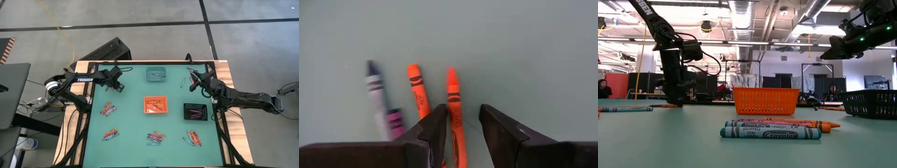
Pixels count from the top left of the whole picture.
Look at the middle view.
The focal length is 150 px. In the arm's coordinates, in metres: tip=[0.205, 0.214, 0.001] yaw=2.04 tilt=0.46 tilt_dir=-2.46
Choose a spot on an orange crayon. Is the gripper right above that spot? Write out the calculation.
Orange crayon: pixel (455, 116)
Where the gripper would land: (463, 111)
Offset right in the image ≈ -0.005 m
Offset up in the image ≈ -0.004 m
Image right, in the arm's axes = (cos(yaw), sin(yaw)) = (cos(2.04), sin(2.04)) = (-0.452, 0.892)
Image up, in the arm's axes = (-sin(yaw), cos(yaw)) = (-0.892, -0.452)
Move = offset right · image right + offset up · image up = -0.005 · (-0.452, 0.892) + (-0.004) · (-0.892, -0.452) = (0.006, -0.003) m
New position = tip + move = (0.205, 0.214) + (0.006, -0.003) = (0.211, 0.211) m
Distance to move = √(0.006² + (-0.003)²) = 0.007 m
Lined up (within 0.02 m)? 0.007 < 0.02, so yes
